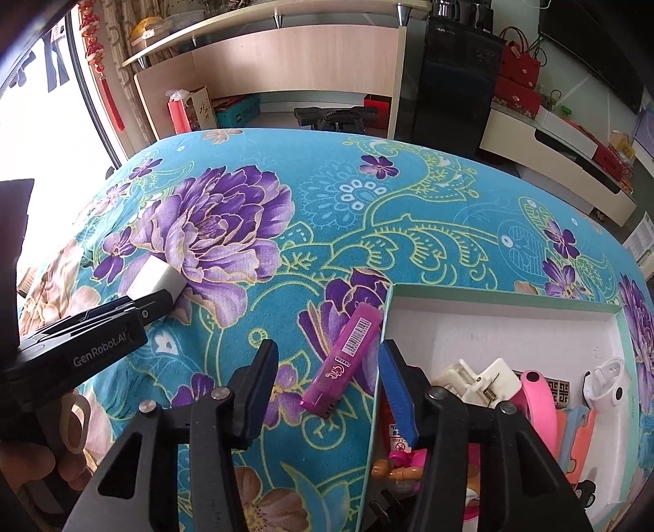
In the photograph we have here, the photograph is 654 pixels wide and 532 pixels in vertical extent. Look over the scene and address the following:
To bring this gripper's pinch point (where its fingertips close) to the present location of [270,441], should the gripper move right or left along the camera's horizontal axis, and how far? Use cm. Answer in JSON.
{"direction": "left", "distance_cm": 3.4}

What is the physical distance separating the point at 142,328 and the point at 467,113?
1264 millimetres

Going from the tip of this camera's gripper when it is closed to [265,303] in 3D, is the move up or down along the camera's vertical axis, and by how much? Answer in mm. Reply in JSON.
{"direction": "up", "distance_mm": 20}

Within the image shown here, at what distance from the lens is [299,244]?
20.4 centimetres

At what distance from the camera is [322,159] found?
0.266 meters

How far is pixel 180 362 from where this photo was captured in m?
0.152

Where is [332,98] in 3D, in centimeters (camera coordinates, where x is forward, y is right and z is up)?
(123.2, 4.3, 111.1)

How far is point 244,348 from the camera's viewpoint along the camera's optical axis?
15.9 cm

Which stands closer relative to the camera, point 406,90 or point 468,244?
point 468,244

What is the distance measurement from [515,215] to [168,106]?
1.540 meters

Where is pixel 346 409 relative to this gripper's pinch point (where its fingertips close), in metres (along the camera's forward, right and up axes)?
(0.010, 0.011, -0.042)

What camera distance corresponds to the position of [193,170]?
0.922 ft

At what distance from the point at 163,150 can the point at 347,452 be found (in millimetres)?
490

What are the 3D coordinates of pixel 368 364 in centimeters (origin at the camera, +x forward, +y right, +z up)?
(15.5, 2.8, -5.4)

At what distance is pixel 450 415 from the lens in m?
0.064

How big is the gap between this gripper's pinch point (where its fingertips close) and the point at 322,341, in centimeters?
3.5

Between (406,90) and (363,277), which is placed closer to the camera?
(363,277)

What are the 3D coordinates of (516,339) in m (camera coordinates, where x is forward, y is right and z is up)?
(0.152, 0.151, -0.045)

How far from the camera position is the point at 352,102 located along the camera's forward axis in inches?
48.98

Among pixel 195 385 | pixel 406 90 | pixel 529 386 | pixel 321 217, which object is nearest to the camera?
pixel 529 386

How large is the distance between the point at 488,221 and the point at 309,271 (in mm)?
188

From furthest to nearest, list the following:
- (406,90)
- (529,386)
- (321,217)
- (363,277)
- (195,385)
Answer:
(406,90), (321,217), (363,277), (195,385), (529,386)

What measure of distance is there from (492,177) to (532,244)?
109 millimetres

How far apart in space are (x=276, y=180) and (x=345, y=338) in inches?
7.33

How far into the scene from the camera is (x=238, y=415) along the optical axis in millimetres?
69

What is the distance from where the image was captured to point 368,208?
221 mm

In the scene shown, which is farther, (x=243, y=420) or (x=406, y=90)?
(x=406, y=90)
